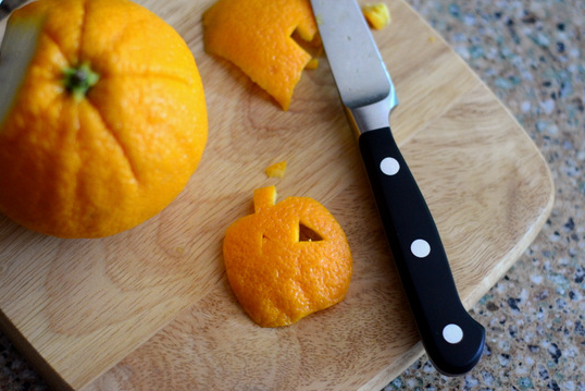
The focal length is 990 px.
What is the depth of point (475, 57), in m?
0.453
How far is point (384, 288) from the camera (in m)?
0.378
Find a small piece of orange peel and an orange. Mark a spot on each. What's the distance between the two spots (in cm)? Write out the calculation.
Small piece of orange peel: at (265, 36), depth: about 38.8 cm
Orange: at (88, 118), depth: about 32.2 cm
Offset in the image plane: about 6.9 cm
Depth offset = 38.8 - 32.2 = 6.6 cm
Straight-line distance = sqrt(offset in the image plane^2 + depth offset^2) = sqrt(6.9^2 + 6.6^2) = 9.5 cm
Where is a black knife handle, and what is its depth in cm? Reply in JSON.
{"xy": [420, 258], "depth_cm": 36.9}
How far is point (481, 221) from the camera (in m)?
0.388
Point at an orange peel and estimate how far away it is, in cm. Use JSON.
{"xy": [286, 259], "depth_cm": 36.0}
